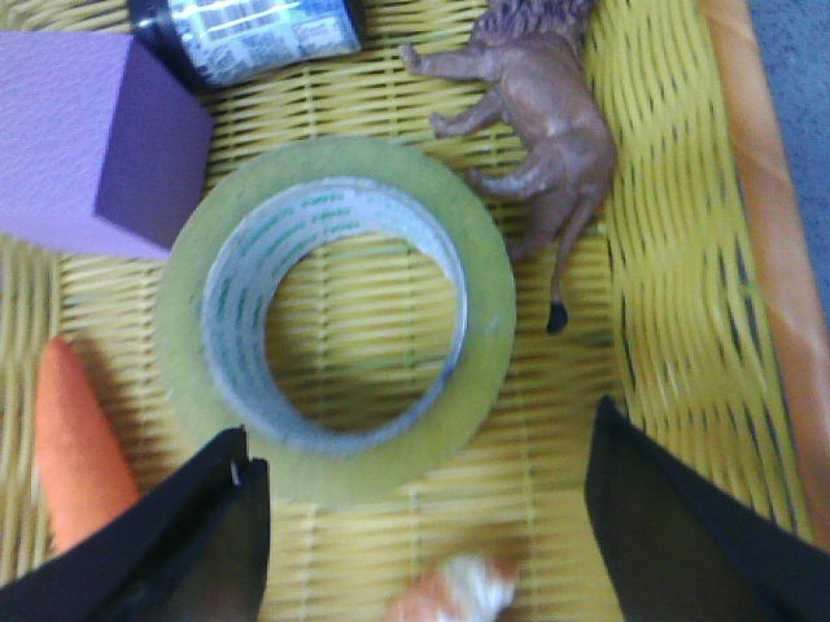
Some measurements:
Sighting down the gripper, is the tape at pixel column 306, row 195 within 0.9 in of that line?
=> No
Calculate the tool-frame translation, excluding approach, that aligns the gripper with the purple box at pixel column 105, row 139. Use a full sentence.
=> To center the purple box at pixel column 105, row 139 on the tool axis, the gripper moves 9.8 cm to the left and 4.6 cm up.
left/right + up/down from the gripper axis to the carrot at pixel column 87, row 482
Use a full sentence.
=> In the tool frame, pointing the fingers straight at the carrot at pixel column 87, row 482 calls for a shift of 11.0 cm to the left and 6.1 cm down.
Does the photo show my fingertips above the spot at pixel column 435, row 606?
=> Yes.
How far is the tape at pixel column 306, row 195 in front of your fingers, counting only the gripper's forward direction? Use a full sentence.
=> The fingertips would draw level with the tape at pixel column 306, row 195 after a forward move of 10.6 cm.
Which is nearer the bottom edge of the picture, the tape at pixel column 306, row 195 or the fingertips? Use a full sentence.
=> The fingertips are nearer the bottom of the picture than the tape at pixel column 306, row 195.
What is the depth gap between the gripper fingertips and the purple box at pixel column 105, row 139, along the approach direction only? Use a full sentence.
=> Only counting the approach direction, the purple box at pixel column 105, row 139 is forward of the fingertip plane by 10.5 cm.
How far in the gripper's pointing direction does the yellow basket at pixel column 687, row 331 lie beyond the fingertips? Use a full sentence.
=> The forward offset of the yellow basket at pixel column 687, row 331 from the gripper's fingertips along the tool axis is 8.4 cm.
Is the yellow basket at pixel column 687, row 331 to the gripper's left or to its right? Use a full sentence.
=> With the gripper as reference, the yellow basket at pixel column 687, row 331 sits to the right.
